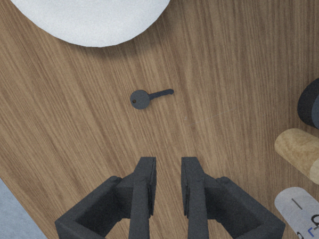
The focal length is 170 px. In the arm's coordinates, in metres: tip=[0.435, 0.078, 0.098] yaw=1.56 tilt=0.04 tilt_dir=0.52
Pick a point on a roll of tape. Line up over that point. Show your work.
Roll of tape: pixel (317, 103)
Spot straight below the gripper: (167, 133)
Gap right in the image ≈ 0.142 m
Gap up in the image ≈ 0.037 m
Image right, in the arm's axes = (cos(yaw), sin(yaw)) = (cos(1.56), sin(1.56)) = (0.011, 1.000)
Image up, in the arm's axes = (-sin(yaw), cos(yaw)) = (-1.000, 0.011)
Move = gap right * image right + gap up * image up = 0.142 * (0.011, 1.000) + 0.037 * (-1.000, 0.011) = (-0.035, 0.142) m
Target = tip + move = (0.435, 0.078) + (-0.035, 0.142) = (0.400, 0.220) m
Length of the move = sqrt((-0.035)^2 + 0.142^2) = 0.146 m
Already lined up (within 0.02 m)? 0.146 >= 0.02, so no
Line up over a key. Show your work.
Key: pixel (145, 97)
Spot straight below the gripper: (167, 133)
Gap right in the image ≈ -0.021 m
Gap up in the image ≈ 0.041 m
Image right, in the arm's axes = (cos(yaw), sin(yaw)) = (cos(1.56), sin(1.56)) = (0.011, 1.000)
Image up, in the arm's axes = (-sin(yaw), cos(yaw)) = (-1.000, 0.011)
Move = gap right * image right + gap up * image up = -0.021 * (0.011, 1.000) + 0.041 * (-1.000, 0.011) = (-0.041, -0.021) m
Target = tip + move = (0.435, 0.078) + (-0.041, -0.021) = (0.394, 0.057) m
Length of the move = sqrt((-0.041)^2 + (-0.021)^2) = 0.046 m
Already lined up (within 0.02 m)? 0.046 >= 0.02, so no
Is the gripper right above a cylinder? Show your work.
Cylinder: pixel (308, 154)
Spot straight below the gripper: (167, 133)
Gap right in the image ≈ 0.127 m
Gap up in the image ≈ -0.006 m
Image right, in the arm's axes = (cos(yaw), sin(yaw)) = (cos(1.56), sin(1.56)) = (0.011, 1.000)
Image up, in the arm's axes = (-sin(yaw), cos(yaw)) = (-1.000, 0.011)
Move = gap right * image right + gap up * image up = 0.127 * (0.011, 1.000) + (-0.006) * (-1.000, 0.011) = (0.007, 0.127) m
Target = tip + move = (0.435, 0.078) + (0.007, 0.127) = (0.442, 0.205) m
Length of the move = sqrt(0.007^2 + 0.127^2) = 0.127 m
Lined up (within 0.02 m)? 0.127 >= 0.02, so no
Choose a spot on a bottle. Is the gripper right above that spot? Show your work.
Bottle: pixel (308, 219)
Spot straight below the gripper: (167, 133)
Gap right in the image ≈ 0.150 m
Gap up in the image ≈ -0.084 m
Image right, in the arm's axes = (cos(yaw), sin(yaw)) = (cos(1.56), sin(1.56)) = (0.011, 1.000)
Image up, in the arm's axes = (-sin(yaw), cos(yaw)) = (-1.000, 0.011)
Move = gap right * image right + gap up * image up = 0.150 * (0.011, 1.000) + (-0.084) * (-1.000, 0.011) = (0.086, 0.149) m
Target = tip + move = (0.435, 0.078) + (0.086, 0.149) = (0.521, 0.227) m
Length of the move = sqrt(0.086^2 + 0.149^2) = 0.172 m
Lined up (within 0.02 m)? 0.172 >= 0.02, so no
